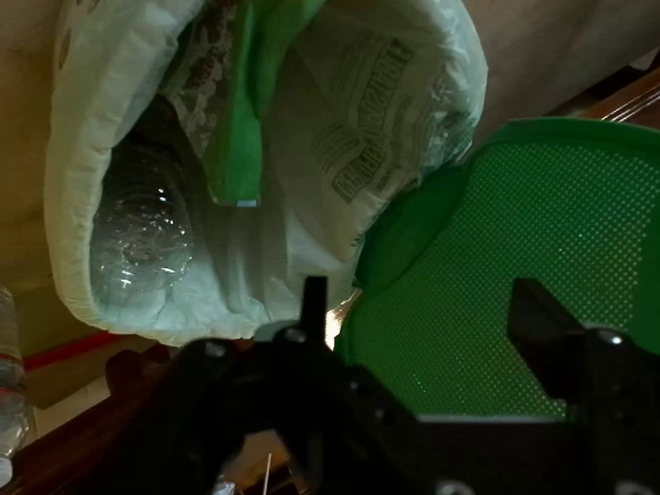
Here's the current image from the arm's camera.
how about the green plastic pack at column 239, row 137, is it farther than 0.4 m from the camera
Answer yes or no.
No.
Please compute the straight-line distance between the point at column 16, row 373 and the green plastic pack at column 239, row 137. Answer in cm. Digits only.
34
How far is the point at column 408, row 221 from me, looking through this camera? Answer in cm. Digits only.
34
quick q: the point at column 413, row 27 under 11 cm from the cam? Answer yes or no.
No.
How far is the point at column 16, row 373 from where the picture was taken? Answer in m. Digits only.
0.43
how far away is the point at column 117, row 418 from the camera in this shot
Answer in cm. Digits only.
50
